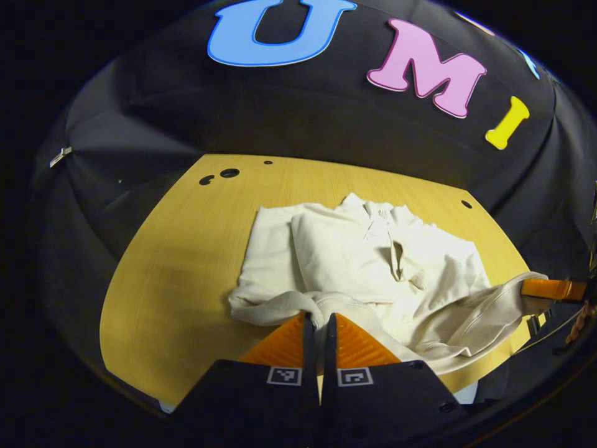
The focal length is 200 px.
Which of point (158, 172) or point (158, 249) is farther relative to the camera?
point (158, 172)

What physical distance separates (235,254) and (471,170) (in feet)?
2.81

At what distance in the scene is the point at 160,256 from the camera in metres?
0.29

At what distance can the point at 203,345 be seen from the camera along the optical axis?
192mm

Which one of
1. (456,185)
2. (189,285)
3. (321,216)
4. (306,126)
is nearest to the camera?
(189,285)

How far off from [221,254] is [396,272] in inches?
11.49

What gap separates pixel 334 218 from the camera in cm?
40.7

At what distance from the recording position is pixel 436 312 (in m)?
0.22

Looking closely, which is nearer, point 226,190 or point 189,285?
point 189,285

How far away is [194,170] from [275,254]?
1.405ft

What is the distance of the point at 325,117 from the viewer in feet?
1.54

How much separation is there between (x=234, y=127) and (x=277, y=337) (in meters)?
0.58

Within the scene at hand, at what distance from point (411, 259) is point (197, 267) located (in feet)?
1.16

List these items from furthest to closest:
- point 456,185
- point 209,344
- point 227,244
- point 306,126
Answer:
point 456,185, point 306,126, point 227,244, point 209,344

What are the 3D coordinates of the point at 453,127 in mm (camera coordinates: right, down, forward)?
(458, -349, 402)

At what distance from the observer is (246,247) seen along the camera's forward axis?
333 mm

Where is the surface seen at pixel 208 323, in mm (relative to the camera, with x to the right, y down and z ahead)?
(-127, 151, 220)

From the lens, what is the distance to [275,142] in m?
0.56

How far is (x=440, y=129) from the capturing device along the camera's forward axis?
42.4 centimetres

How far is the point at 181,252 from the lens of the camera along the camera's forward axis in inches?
12.05

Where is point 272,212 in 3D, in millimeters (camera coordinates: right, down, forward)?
(-52, -26, 395)

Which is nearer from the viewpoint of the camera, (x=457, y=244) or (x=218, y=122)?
(x=457, y=244)

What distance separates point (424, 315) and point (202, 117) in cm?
71.3
